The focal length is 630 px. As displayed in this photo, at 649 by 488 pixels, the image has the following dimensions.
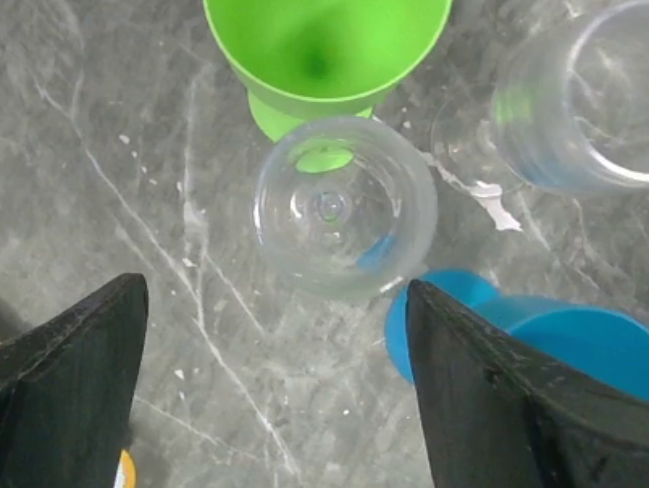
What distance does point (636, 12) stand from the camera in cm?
20.1

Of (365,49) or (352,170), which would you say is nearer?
(352,170)

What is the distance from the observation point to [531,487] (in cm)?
7.6

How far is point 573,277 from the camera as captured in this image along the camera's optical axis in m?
0.386

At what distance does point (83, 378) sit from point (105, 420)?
0.017m

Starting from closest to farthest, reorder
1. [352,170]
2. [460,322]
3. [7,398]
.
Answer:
[7,398], [460,322], [352,170]

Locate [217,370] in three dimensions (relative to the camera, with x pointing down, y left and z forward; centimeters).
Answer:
(7.6, 6.5, 37.9)

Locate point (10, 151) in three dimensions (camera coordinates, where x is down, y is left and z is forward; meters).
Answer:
(-0.056, 0.189, 0.364)

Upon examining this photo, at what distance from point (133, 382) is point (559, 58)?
16.2cm

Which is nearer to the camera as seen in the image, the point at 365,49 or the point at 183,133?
the point at 365,49

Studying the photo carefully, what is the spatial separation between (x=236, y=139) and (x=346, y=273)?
0.605 ft

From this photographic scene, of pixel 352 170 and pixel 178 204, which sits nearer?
pixel 352 170

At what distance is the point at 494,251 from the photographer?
383 mm

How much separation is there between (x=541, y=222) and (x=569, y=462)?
1.099 ft

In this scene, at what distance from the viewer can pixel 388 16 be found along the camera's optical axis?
0.258 m

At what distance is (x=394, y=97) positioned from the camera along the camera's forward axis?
14.71 inches

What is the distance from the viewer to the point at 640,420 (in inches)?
2.89

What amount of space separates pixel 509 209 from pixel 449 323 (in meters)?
0.283

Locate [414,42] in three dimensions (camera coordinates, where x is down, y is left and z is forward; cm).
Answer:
(-7.4, -3.3, 23.0)

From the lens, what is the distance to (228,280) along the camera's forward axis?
0.376m

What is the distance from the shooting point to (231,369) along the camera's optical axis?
380 millimetres

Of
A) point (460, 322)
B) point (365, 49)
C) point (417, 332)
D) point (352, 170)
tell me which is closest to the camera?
point (460, 322)

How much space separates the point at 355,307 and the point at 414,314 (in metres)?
0.240
